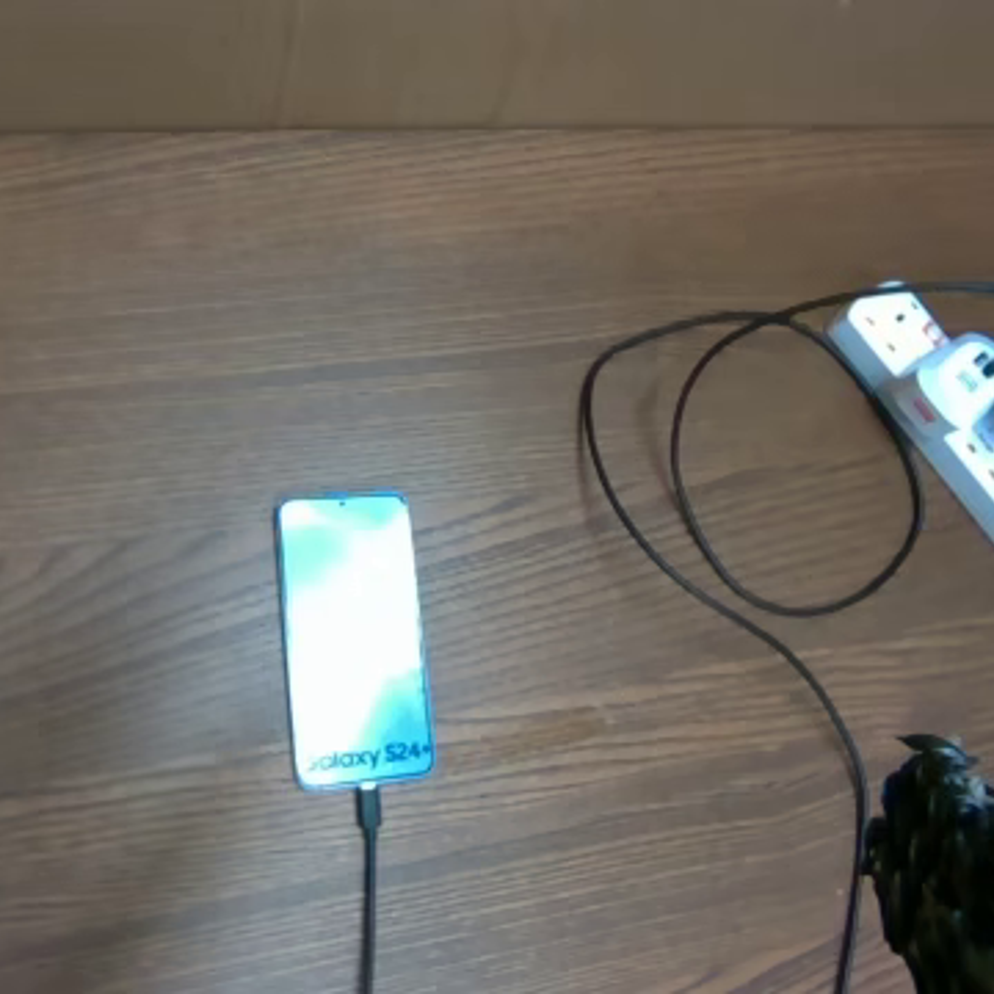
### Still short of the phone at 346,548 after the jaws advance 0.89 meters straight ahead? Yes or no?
no

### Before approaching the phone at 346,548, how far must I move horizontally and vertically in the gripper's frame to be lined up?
left by 1.1 inches; down by 6.9 inches

